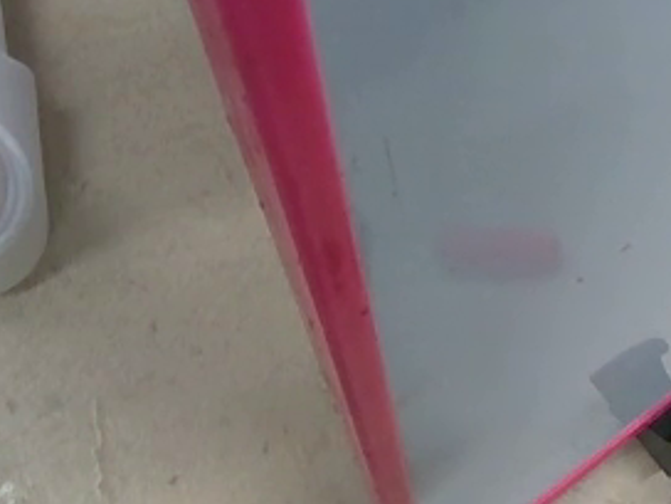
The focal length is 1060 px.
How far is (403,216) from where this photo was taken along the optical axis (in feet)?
0.368

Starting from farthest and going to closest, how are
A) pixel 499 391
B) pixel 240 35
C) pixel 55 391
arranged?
1. pixel 55 391
2. pixel 499 391
3. pixel 240 35

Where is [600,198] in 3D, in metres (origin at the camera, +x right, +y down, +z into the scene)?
(0.036, -0.007, 0.141)

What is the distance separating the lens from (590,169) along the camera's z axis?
132 mm

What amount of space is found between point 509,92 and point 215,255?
16.8 centimetres

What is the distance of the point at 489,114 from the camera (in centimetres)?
10.8

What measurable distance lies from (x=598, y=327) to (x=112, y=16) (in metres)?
0.149

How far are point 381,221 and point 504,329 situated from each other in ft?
0.165

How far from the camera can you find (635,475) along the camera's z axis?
0.903ft

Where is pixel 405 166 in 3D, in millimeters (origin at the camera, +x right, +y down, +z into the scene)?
(7, -8, 106)

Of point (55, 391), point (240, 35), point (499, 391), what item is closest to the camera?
point (240, 35)

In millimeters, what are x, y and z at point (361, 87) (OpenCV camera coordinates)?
(3, -14, 92)

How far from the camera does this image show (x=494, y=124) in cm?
11.0

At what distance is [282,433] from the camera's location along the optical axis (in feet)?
0.867

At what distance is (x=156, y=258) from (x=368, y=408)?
13.1 centimetres

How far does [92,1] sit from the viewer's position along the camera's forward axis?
0.897ft

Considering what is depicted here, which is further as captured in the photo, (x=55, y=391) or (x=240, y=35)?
(x=55, y=391)

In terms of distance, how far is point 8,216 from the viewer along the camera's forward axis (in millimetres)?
233

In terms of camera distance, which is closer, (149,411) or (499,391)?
(499,391)

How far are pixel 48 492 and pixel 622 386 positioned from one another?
132mm

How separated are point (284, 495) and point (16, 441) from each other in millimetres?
60

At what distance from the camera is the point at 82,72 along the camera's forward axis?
27.1 centimetres

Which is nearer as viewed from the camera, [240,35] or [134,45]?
[240,35]
